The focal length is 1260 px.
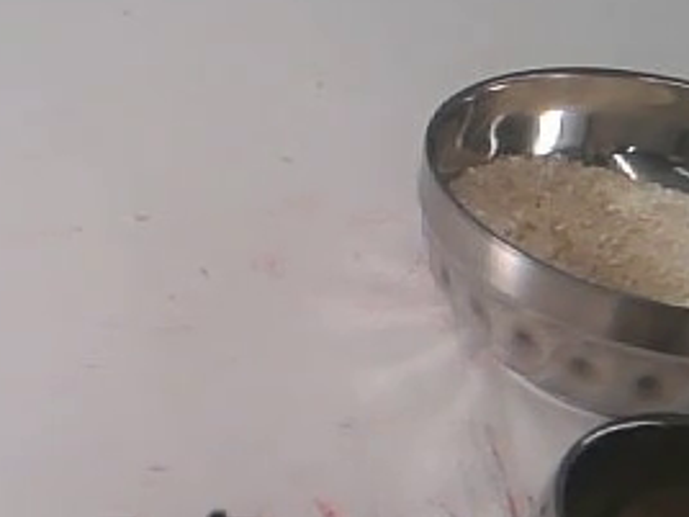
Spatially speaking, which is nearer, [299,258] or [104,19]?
[299,258]

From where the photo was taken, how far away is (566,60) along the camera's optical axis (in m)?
0.662

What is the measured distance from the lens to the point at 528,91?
0.512 metres

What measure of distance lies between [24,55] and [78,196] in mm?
122

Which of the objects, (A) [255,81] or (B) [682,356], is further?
(A) [255,81]

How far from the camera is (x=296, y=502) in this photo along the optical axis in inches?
15.11

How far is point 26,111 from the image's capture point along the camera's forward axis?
1.839ft

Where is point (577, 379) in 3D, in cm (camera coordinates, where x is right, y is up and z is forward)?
(7.6, -4.0, 43.5)

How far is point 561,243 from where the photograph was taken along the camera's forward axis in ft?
1.576

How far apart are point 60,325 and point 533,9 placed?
35.9 cm

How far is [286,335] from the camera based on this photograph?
0.463m

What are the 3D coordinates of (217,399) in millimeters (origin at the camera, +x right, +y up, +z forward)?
(-44, -49, 434)

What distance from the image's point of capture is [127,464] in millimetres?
405

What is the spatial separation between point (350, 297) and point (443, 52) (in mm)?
209

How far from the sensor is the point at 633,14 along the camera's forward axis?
2.330ft

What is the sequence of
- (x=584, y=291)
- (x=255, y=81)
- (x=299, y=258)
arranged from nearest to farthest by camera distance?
(x=584, y=291) < (x=299, y=258) < (x=255, y=81)

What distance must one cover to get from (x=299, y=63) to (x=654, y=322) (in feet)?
0.906

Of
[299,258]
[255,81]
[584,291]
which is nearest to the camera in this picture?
[584,291]

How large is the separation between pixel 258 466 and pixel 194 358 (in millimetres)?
54

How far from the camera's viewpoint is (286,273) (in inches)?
19.37

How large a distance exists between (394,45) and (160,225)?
19.9 centimetres

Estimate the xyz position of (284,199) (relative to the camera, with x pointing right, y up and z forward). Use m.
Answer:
(-0.025, 0.025, 0.531)
